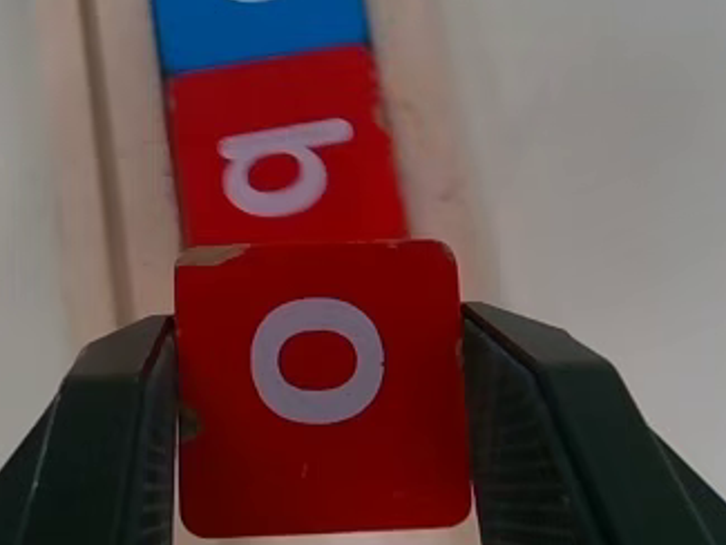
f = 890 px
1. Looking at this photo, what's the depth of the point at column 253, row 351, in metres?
about 0.095 metres
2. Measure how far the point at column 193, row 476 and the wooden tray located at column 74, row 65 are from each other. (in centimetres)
about 7.5 centimetres
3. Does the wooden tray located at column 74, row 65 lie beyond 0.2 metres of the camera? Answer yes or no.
no
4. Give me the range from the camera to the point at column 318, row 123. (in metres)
about 0.125 metres
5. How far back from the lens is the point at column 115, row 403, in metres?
about 0.073 metres
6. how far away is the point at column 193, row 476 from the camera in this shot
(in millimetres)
about 93 millimetres
